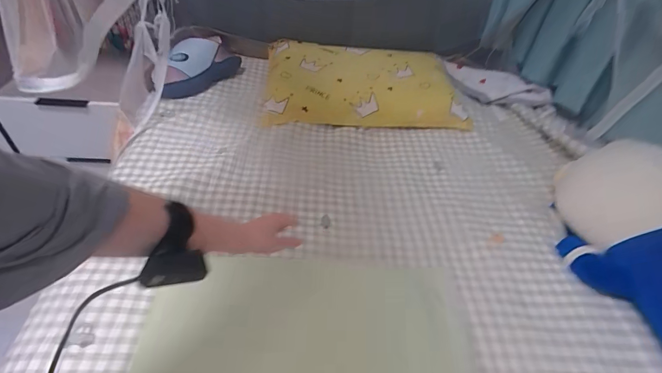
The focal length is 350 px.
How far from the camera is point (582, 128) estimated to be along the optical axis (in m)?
1.013

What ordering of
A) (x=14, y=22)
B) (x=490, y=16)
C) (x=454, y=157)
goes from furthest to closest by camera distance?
(x=490, y=16), (x=454, y=157), (x=14, y=22)

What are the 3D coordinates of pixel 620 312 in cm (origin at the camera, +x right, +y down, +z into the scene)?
(55.7, 24.2, 68.0)

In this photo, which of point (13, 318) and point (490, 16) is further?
point (490, 16)

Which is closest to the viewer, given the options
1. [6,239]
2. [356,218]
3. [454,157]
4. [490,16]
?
[6,239]

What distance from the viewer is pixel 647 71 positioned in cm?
84.2

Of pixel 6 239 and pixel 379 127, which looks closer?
pixel 6 239

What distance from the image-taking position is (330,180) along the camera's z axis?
0.943m

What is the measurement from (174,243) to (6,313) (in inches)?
43.63

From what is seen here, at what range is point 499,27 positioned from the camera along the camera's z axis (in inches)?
53.31

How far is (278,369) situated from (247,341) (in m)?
0.067

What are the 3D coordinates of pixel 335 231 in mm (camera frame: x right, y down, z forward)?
(11, 104, 824)

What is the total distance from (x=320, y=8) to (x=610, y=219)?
0.995 meters

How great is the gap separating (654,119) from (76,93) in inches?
59.01

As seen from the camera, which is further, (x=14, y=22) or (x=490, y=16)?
(x=490, y=16)

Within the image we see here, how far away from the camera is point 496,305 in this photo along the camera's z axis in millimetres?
688

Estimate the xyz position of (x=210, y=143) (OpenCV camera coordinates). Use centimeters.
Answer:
(-32.9, -11.7, 96.7)

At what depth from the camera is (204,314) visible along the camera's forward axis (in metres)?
0.594

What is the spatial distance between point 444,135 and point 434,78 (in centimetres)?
22.6

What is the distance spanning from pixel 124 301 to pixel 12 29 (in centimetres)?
44.9

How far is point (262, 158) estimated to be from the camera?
951mm

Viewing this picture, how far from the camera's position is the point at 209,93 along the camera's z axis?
1109 mm

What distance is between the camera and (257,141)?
0.989 metres
